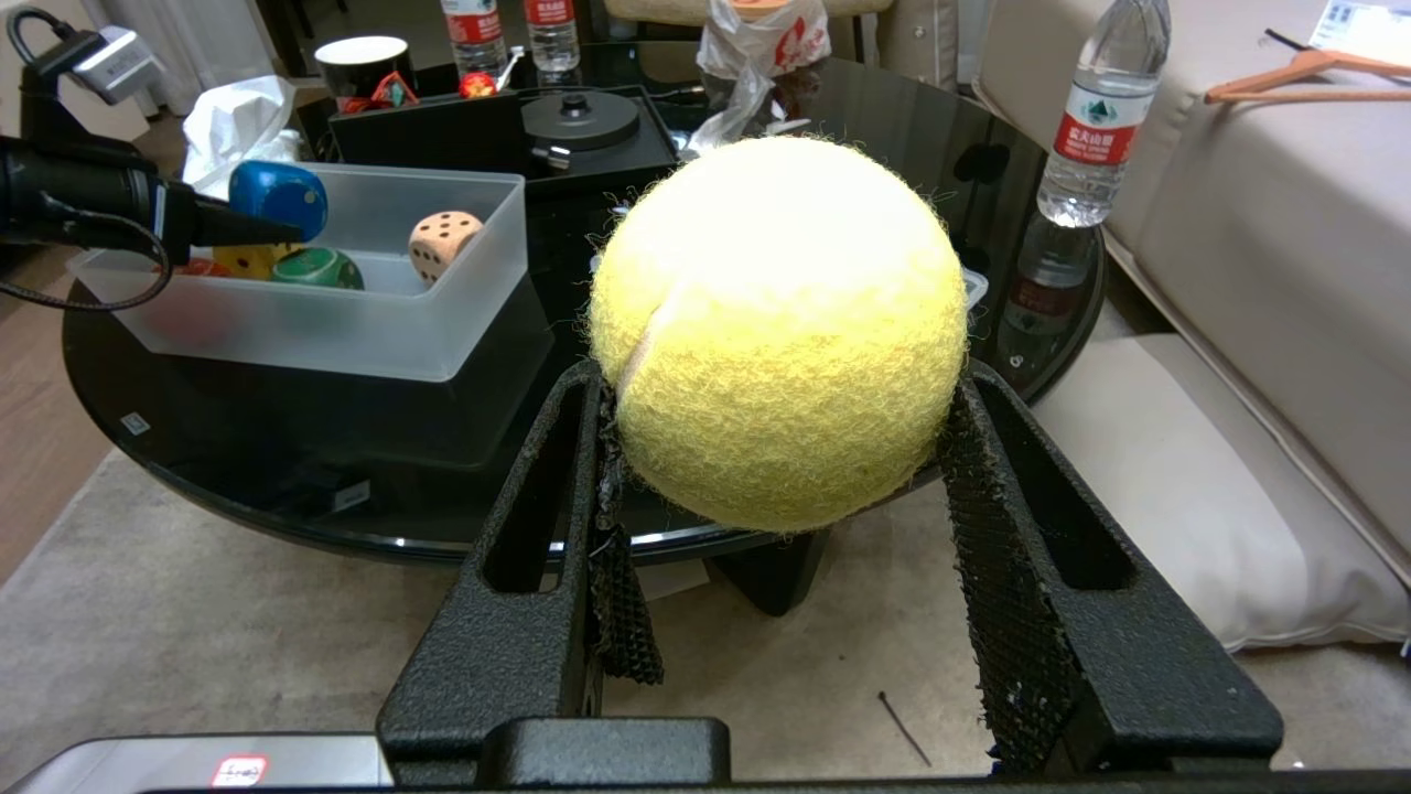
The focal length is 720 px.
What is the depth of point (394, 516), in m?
0.40
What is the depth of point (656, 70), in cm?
97.8
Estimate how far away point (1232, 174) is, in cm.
86.0
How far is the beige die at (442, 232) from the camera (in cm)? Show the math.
Real size ≈ 5.6 cm
Endpoints: (414, 268), (460, 211)
Size in the image = sqrt((460 - 414)^2 + (268 - 211)^2) = 73 px
Distance from the camera = focal length * real size / size in the image = 720 * 5.6 / 73 = 55.2 cm
